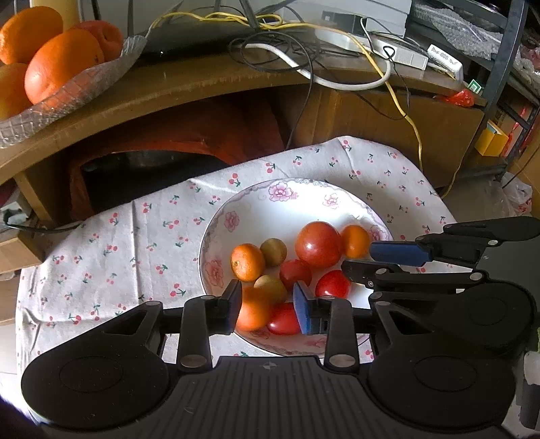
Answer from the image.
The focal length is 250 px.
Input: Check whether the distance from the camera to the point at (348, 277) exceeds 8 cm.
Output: yes
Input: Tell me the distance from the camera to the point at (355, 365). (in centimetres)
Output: Roughly 5.9 cm.
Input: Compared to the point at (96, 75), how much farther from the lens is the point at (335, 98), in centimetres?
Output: by 14.7 cm
